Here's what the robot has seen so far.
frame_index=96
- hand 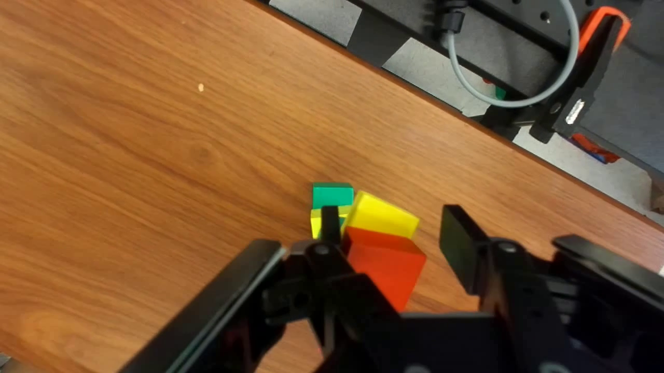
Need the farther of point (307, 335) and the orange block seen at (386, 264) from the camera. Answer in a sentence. The farther one is point (307, 335).
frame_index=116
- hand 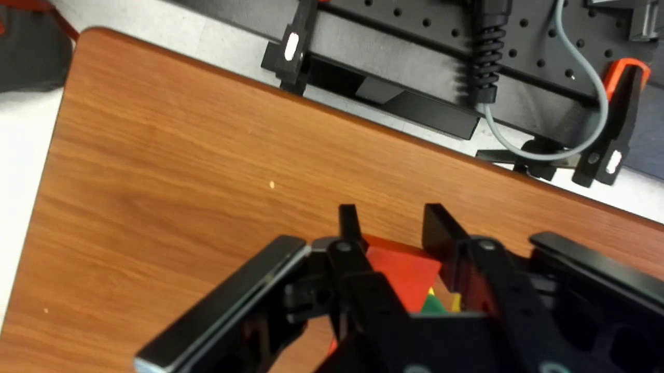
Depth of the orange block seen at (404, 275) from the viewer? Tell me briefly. About 15.2 cm from the camera.
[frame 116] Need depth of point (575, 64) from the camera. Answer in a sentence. It's about 31.5 cm away.
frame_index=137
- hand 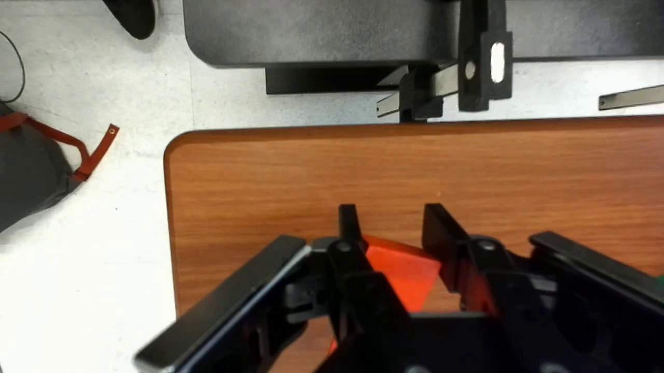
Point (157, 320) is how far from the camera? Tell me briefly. Around 97.2 cm.
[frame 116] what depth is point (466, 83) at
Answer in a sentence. It's 32.5 cm away.
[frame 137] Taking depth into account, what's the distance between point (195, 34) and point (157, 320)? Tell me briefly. 94.6 cm
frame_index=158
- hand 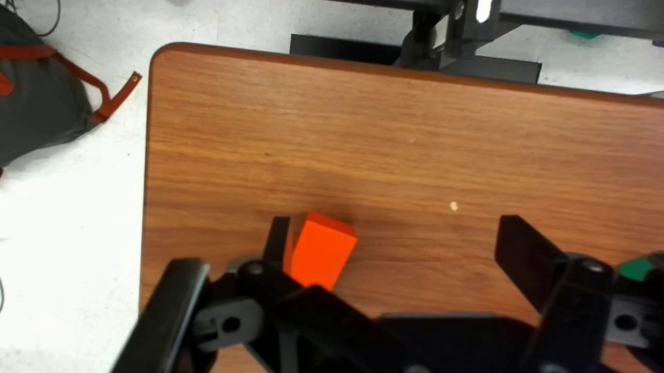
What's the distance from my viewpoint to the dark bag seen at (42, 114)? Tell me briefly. Maybe 84.8 cm.
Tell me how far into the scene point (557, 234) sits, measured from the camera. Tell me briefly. Roughly 24.0 cm.
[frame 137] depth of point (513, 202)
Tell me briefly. Maybe 23.5 cm.
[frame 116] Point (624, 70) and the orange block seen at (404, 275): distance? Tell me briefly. Around 28.6 cm.
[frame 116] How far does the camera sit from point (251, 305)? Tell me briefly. Approximately 9.6 cm.
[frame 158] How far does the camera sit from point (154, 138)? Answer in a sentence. It's 22.7 cm away.
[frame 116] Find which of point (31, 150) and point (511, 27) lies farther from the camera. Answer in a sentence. I'd go with point (31, 150).
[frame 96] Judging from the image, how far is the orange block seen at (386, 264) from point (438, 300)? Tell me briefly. roughly 19.2 cm
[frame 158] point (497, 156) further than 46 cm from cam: No
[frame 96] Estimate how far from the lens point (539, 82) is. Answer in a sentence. That's 30.5 cm.
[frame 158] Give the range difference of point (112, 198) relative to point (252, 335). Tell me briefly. Roughly 87.0 cm farther from the camera.
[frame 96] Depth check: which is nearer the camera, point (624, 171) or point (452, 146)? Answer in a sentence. The closer one is point (452, 146).
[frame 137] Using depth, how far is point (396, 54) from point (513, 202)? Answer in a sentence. They're about 11.5 cm apart.
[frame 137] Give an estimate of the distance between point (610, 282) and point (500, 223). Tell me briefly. About 13.4 cm, straight-line.
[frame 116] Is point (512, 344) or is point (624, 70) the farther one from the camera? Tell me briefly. Farther: point (624, 70)
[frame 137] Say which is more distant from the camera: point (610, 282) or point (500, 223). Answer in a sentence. I'd go with point (500, 223).
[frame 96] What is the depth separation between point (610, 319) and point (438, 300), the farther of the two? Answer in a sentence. That's about 21.3 cm.
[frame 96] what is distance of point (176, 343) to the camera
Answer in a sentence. Point (176, 343) sits about 8.4 cm away.
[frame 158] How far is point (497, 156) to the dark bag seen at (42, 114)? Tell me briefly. ~97.9 cm
